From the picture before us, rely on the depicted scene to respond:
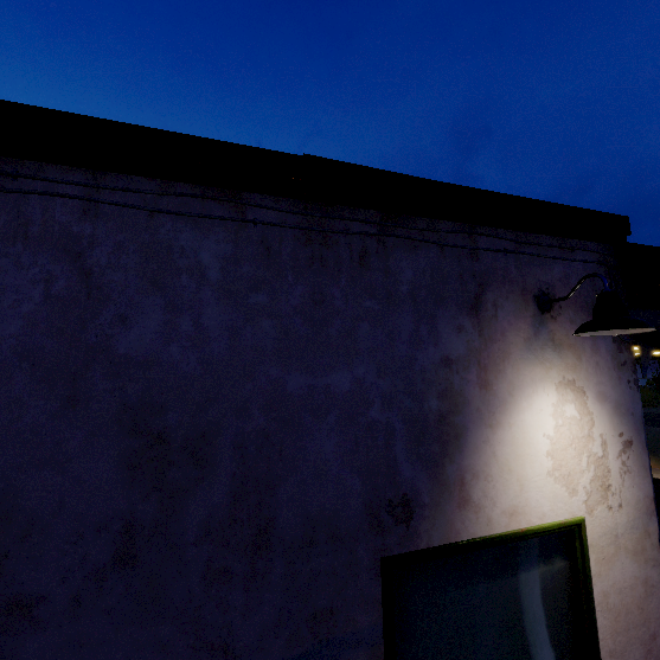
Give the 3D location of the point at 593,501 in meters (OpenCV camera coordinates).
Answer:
(2.07, 1.34, 3.04)

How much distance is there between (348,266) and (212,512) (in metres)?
1.67

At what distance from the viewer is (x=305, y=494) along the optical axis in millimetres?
2254

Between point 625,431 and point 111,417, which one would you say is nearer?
point 111,417

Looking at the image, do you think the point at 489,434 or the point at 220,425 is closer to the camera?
the point at 220,425

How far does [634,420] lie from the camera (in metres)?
3.32

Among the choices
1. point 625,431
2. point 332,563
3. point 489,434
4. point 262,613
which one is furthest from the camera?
point 625,431

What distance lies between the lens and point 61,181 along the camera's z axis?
1.98m

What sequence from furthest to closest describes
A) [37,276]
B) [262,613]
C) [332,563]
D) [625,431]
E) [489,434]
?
[625,431] > [489,434] > [332,563] > [262,613] > [37,276]

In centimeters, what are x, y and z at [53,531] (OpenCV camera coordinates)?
(-131, 95, 182)

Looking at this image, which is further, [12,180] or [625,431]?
[625,431]

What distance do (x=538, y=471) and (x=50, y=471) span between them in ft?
10.2

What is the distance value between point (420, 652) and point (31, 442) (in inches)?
101

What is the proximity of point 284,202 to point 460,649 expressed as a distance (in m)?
3.13

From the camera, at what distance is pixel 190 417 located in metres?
2.08

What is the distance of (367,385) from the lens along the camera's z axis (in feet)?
8.13

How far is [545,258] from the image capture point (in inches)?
126

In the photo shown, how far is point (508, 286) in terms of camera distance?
3010 mm

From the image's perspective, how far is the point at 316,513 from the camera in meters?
2.27

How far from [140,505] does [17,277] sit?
130 centimetres

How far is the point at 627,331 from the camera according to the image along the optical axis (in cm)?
272

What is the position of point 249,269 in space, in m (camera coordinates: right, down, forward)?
(-0.49, -0.37, 2.29)

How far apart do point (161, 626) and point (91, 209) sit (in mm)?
2177
